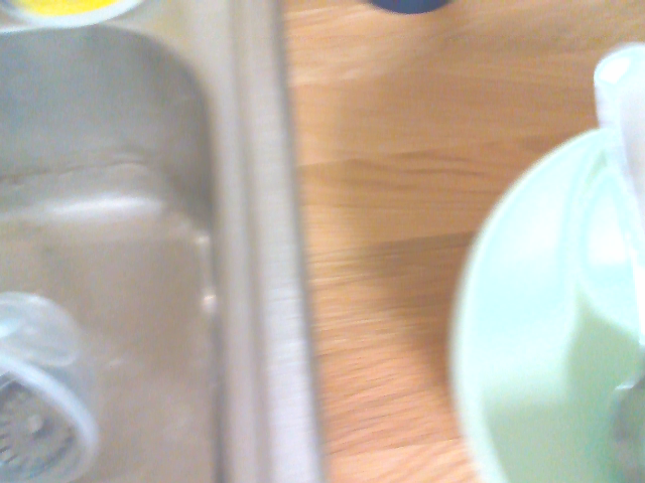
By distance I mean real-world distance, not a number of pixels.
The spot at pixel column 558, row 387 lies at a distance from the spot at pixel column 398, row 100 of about 17 cm.
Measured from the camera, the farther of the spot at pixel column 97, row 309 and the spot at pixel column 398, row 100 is the spot at pixel column 97, row 309.
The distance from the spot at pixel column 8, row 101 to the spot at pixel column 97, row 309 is 17 cm.
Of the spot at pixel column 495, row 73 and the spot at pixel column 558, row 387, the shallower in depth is the spot at pixel column 558, row 387.
